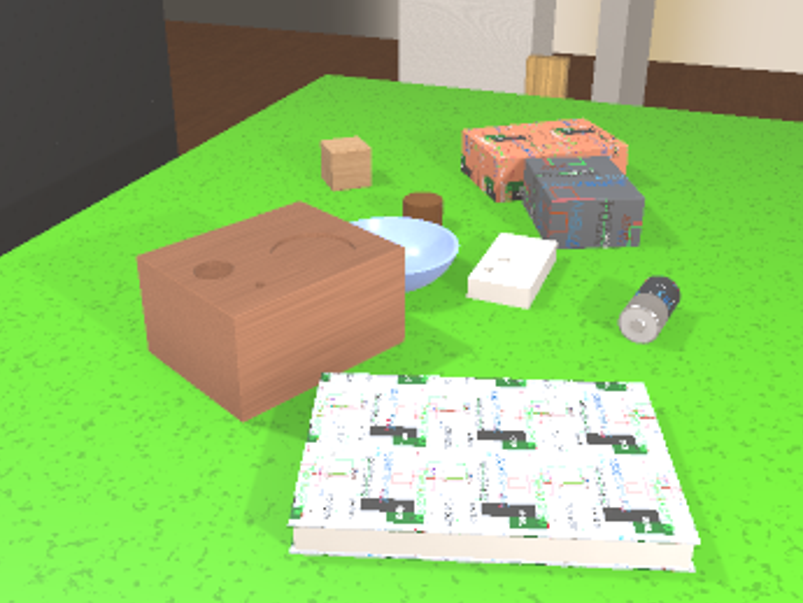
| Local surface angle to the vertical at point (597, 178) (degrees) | 90° |
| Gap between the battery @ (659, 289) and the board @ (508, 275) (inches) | 2.5 inches |
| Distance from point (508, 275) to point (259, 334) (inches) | 8.1 inches |
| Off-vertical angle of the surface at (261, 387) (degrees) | 0° |
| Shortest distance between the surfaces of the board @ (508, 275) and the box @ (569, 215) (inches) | 0.6 inches |
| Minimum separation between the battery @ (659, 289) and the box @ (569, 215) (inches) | 3.6 inches |
